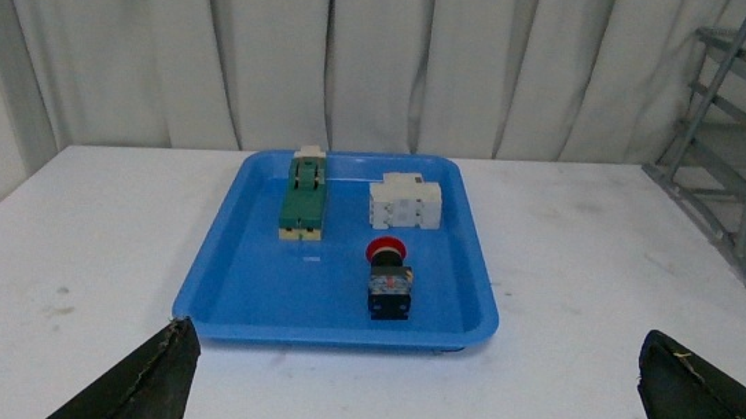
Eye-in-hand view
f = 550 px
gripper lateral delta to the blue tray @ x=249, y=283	left by 0.112m
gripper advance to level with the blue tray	0.337m
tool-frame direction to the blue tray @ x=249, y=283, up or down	down
